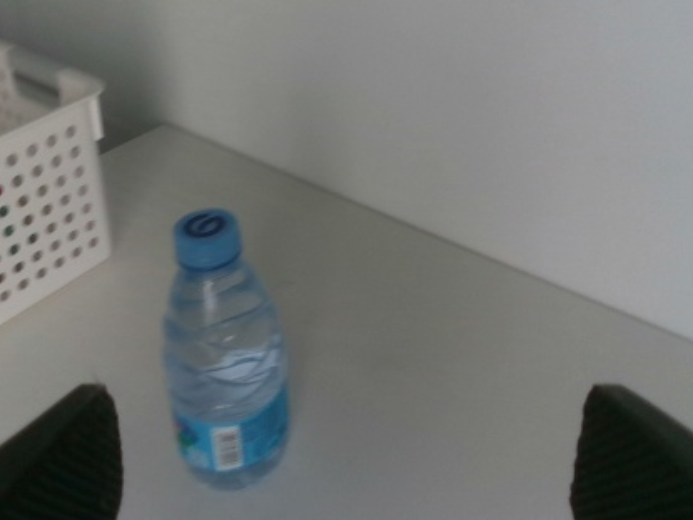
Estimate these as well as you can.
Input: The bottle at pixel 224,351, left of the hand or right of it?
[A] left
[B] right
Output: A
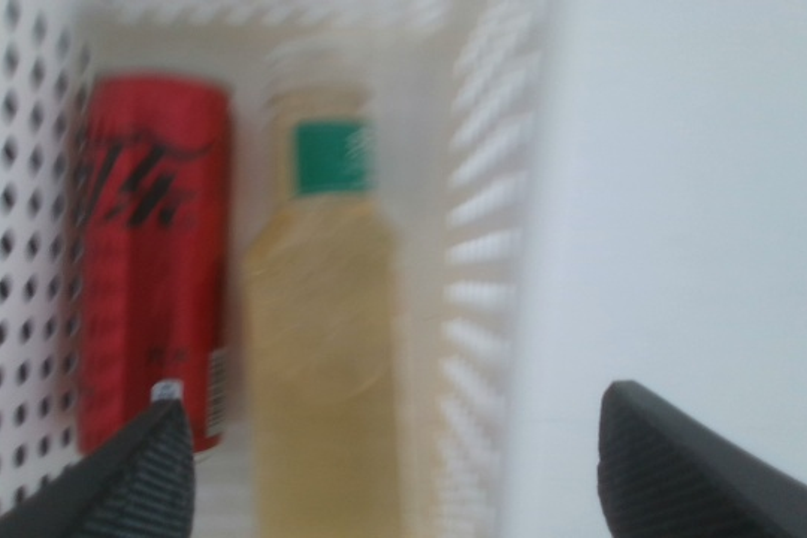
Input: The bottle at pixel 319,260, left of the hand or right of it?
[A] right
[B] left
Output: B
